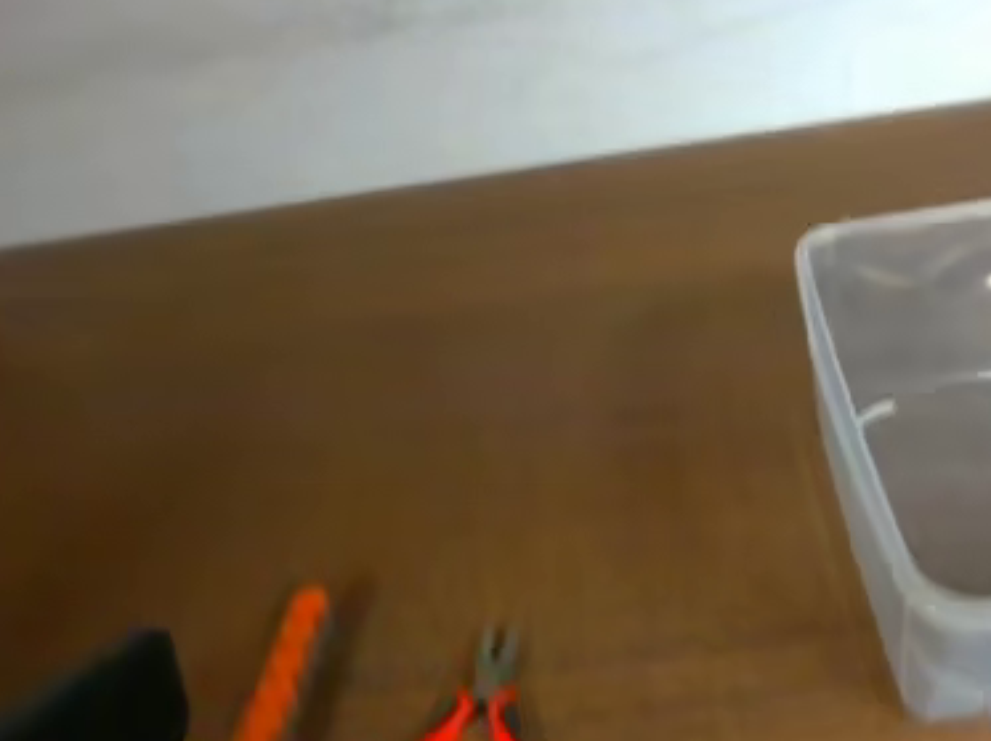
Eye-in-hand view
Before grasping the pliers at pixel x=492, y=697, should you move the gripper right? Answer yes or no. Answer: no
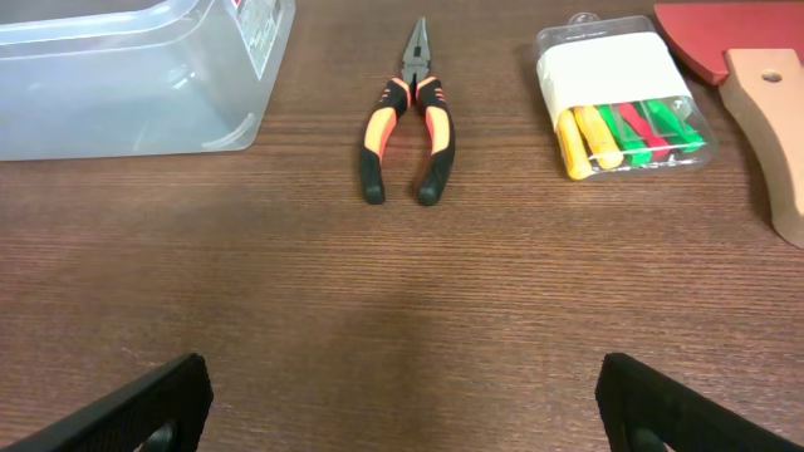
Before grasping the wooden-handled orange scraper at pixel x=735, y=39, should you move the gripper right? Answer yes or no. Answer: yes
